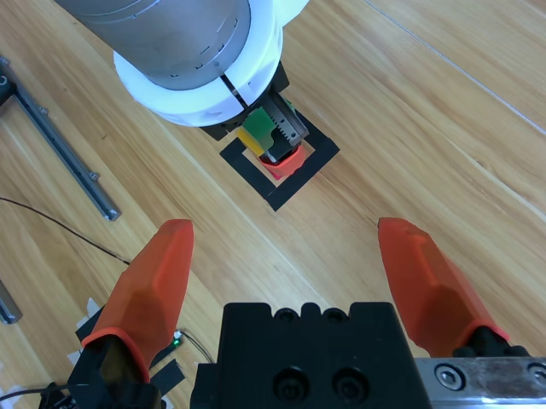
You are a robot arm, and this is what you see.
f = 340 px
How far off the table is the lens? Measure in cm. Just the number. 37.2
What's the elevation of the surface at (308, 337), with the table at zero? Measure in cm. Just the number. 29.4
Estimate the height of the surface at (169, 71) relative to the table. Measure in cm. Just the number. 24.8
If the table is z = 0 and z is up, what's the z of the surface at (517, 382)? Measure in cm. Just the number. 28.7
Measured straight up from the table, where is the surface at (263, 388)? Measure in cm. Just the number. 30.4
